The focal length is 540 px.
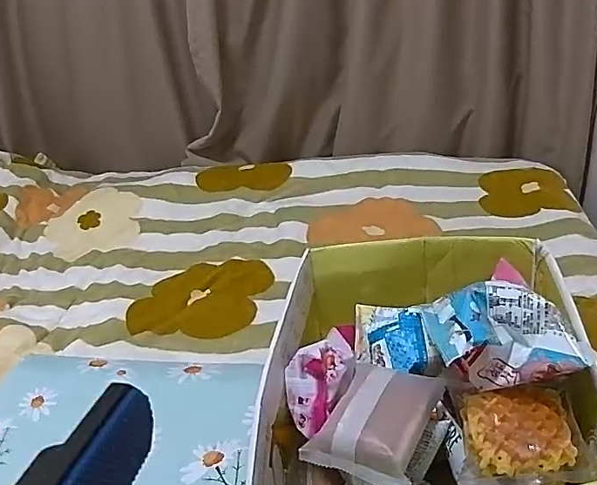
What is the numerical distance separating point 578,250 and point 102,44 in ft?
4.791

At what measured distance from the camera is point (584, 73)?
1.306 meters

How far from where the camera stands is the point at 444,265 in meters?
0.547

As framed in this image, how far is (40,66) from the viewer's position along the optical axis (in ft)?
5.251

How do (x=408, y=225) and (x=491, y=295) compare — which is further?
(x=408, y=225)

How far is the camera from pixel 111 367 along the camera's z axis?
0.615 meters

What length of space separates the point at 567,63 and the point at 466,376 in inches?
51.07

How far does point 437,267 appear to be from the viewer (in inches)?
21.62

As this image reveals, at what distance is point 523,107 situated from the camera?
1481 mm

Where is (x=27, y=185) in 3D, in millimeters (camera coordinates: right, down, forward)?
(-851, -173, 1509)

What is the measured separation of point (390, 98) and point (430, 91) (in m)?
0.123

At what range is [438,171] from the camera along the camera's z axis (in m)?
1.350

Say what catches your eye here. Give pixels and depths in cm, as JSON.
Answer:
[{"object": "green-striped flowered quilt", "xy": [93, 254], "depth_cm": 119.7}]

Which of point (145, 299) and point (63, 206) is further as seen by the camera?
point (63, 206)

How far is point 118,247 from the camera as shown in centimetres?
121.8

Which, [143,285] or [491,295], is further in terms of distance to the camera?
[143,285]

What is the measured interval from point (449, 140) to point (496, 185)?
0.368 meters

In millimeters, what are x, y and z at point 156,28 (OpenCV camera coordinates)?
(-442, -635, 1480)
